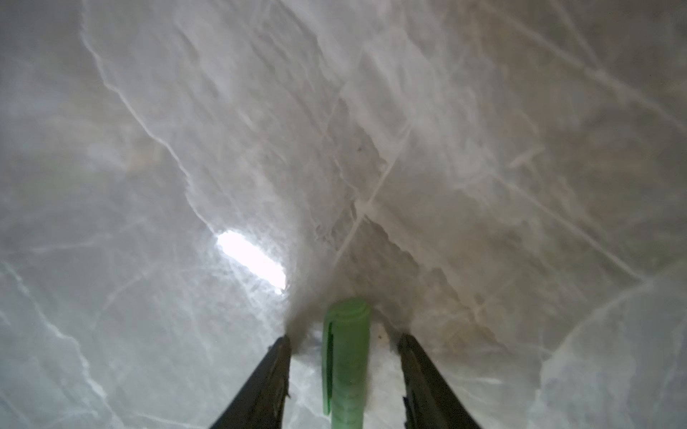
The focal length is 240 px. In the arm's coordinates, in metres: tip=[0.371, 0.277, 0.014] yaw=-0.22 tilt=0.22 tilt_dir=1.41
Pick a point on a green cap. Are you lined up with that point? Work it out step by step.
Green cap: pixel (347, 372)
Where the gripper would land: (343, 351)
Offset right in the image ≈ 0.003 m
Offset up in the image ≈ -0.002 m
Image right, in the arm's axes = (cos(yaw), sin(yaw)) = (cos(-0.22), sin(-0.22)) = (0.976, -0.218)
Image up, in the arm's axes = (-sin(yaw), cos(yaw)) = (0.218, 0.976)
Move = offset right × image right + offset up × image up = 0.003 × (0.976, -0.218) + (-0.002) × (0.218, 0.976) = (0.002, -0.003) m
Target = tip + move = (0.371, 0.277) + (0.002, -0.003) = (0.373, 0.274) m
Length of the move = √(0.002² + (-0.003)²) = 0.004 m
Lined up (within 0.02 m)? 0.004 < 0.02, so yes
